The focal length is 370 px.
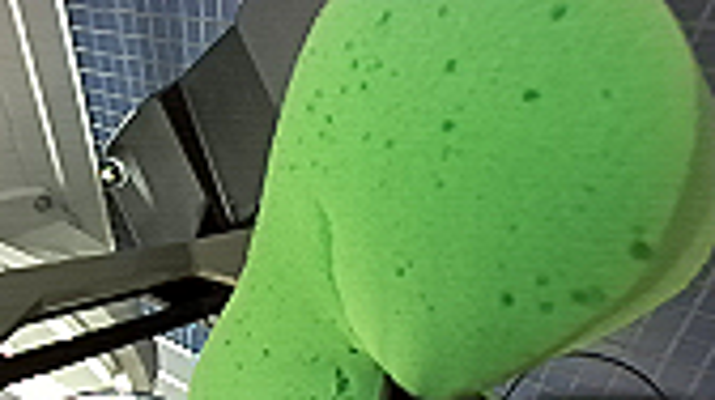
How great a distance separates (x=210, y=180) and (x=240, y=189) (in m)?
0.051

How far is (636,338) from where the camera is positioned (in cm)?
69.0

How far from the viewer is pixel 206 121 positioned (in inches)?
22.83

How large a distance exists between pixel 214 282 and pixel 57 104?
1.019 m

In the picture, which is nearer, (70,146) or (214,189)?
(214,189)

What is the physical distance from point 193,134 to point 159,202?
137 millimetres

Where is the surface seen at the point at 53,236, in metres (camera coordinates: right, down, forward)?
(-0.814, 0.091, 1.022)

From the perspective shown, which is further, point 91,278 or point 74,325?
point 74,325

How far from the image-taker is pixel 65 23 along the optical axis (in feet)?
3.209

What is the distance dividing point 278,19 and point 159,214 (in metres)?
0.395

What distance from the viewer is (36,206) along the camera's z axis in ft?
3.372

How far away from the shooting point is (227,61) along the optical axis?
53.4 cm

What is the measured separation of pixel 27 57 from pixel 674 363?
1602 millimetres

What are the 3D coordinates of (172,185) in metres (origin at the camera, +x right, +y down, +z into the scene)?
(-0.282, -0.030, 0.599)

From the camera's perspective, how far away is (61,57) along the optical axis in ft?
3.343

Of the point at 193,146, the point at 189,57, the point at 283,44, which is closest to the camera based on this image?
the point at 283,44

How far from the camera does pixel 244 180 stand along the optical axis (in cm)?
56.7

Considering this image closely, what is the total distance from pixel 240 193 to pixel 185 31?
1.530ft

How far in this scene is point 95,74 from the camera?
1016mm

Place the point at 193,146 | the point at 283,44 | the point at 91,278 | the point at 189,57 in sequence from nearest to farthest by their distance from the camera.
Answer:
1. the point at 91,278
2. the point at 283,44
3. the point at 193,146
4. the point at 189,57

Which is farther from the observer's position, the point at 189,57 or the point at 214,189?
the point at 189,57

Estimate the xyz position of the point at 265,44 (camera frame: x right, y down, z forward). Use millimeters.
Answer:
(-99, -192, 449)

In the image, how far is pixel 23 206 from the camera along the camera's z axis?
0.998 m
